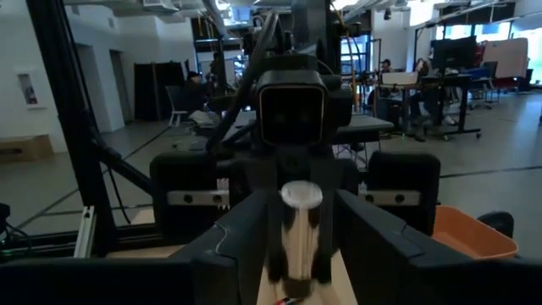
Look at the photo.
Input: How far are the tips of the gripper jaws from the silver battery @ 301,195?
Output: About 1.5cm.
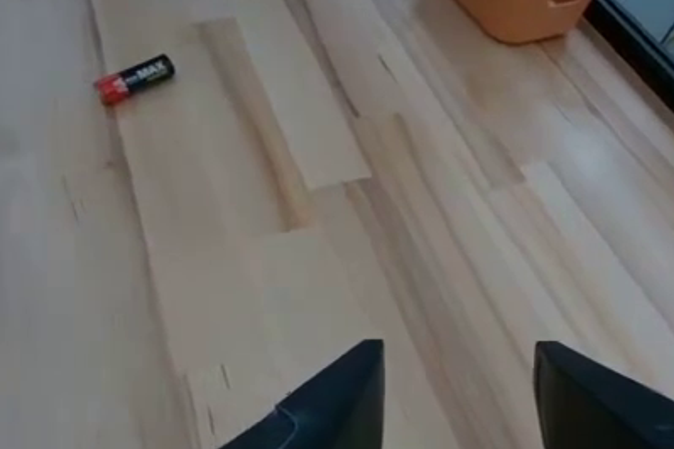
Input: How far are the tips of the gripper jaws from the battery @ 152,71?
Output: About 32.2cm.
